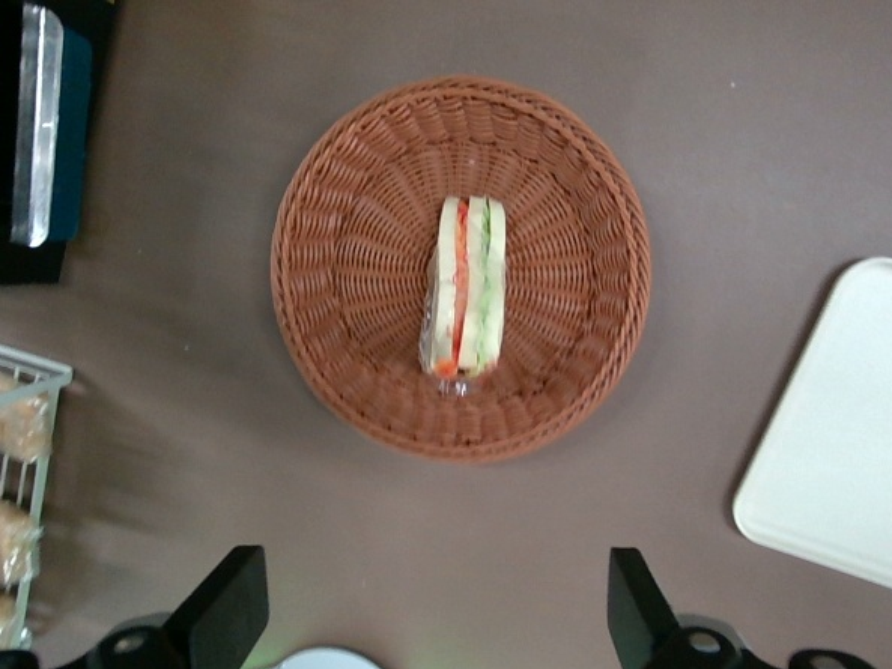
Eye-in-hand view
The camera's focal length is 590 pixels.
Q: gripper axis vs the triangular white-bread sandwich near <470, 256>: inside 2 inches? Format: JSON
A: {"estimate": false}
Q: How far is the basket near <355, 232> from the fingertips, broken down into sideways, up-down and forward-back? I need it in inches. Format: JSON Count left and up and forward as positive.
A: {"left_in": 3.7, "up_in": 4.4, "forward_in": 13.7}
Q: Tell me the along-axis distance from the gripper's tips to the triangular white-bread sandwich near <470, 256>. I need it in inches. Format: JSON
A: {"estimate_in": 11.1}
